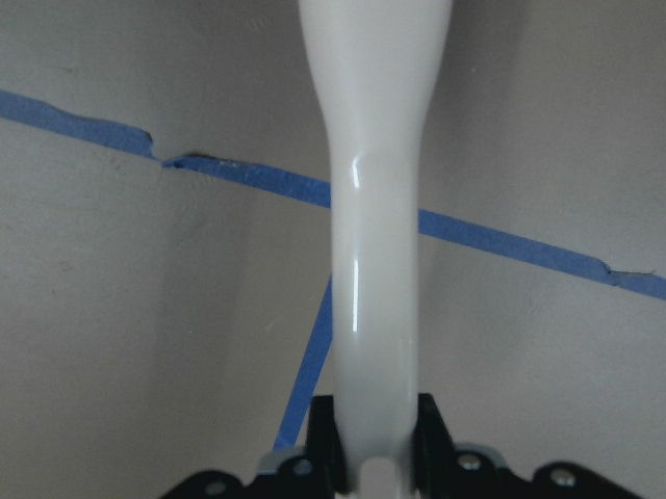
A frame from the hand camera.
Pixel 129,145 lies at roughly 17.9 cm from the camera.
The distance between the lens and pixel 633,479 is 25.2 cm.
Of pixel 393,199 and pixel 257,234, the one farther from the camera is pixel 257,234.
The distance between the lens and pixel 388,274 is 12.4 cm.
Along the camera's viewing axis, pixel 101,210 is 18.9 cm out.
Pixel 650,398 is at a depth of 23.1 cm.
